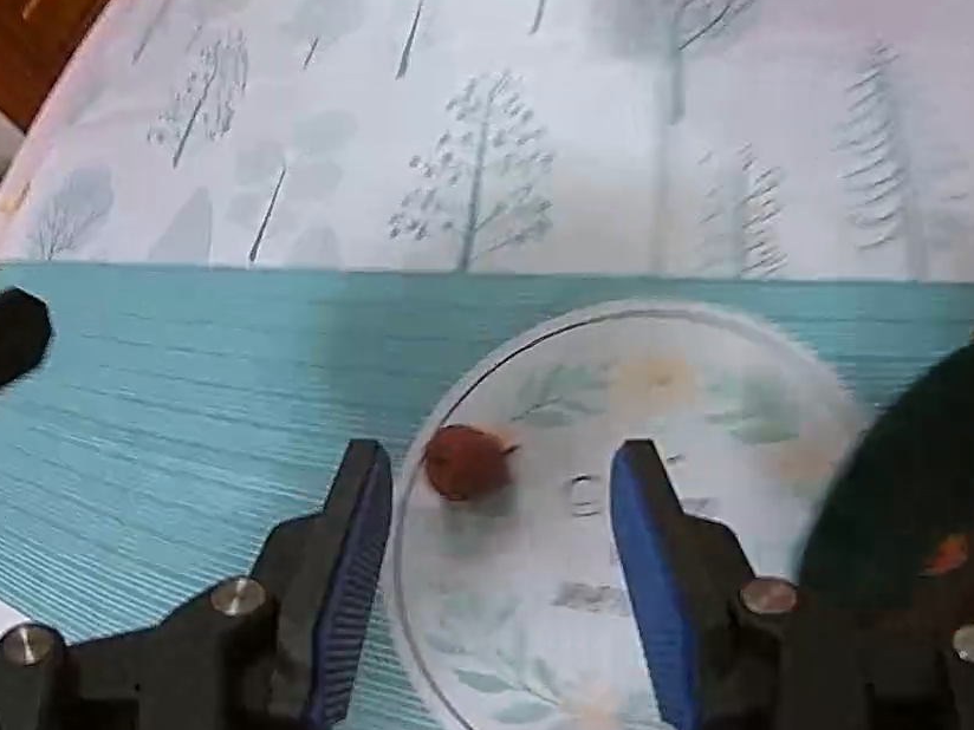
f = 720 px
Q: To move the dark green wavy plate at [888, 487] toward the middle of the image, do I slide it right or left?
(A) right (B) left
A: B
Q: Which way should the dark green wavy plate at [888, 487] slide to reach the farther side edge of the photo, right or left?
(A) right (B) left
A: B
